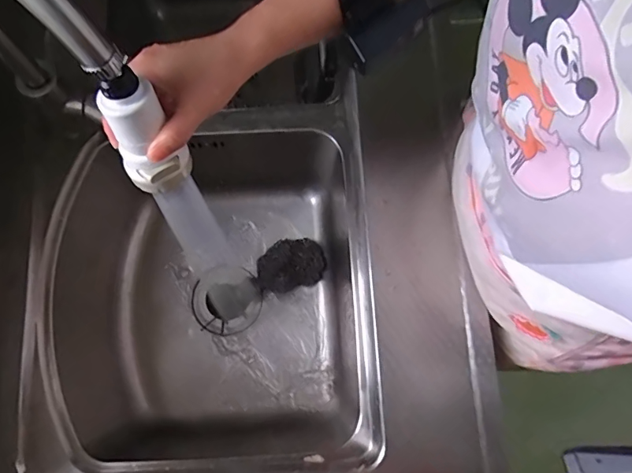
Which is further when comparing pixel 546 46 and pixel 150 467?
pixel 150 467

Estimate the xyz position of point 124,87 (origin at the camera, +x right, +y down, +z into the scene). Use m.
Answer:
(-0.131, -0.101, 0.315)

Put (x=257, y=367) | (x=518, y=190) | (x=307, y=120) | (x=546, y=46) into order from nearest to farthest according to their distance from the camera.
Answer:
(x=546, y=46), (x=518, y=190), (x=307, y=120), (x=257, y=367)

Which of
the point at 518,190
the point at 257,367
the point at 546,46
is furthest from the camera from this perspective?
the point at 257,367

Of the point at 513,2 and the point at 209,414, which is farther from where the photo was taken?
the point at 209,414

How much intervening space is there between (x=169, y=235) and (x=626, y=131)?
652 millimetres

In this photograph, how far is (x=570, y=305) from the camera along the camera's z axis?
1.139 ft

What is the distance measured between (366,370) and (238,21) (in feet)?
1.23

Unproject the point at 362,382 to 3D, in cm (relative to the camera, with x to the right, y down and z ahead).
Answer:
(5.2, 16.5, 52.3)

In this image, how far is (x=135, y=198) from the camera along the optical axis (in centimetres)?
68.7

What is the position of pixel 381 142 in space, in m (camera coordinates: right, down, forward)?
(0.104, -0.152, 0.762)

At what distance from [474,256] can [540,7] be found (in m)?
0.26

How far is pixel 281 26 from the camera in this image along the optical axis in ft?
1.19

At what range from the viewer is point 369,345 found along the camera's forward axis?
0.53m

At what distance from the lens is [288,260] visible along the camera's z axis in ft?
2.37

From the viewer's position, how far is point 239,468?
1.628ft

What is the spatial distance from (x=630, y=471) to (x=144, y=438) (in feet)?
1.74

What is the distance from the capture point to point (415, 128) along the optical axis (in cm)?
75.7

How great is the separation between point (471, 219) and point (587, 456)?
0.22m

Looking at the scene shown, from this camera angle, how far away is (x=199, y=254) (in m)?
0.72

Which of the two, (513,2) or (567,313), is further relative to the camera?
(567,313)

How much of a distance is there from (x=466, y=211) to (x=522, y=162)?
6.27 inches

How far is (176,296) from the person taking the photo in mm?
748
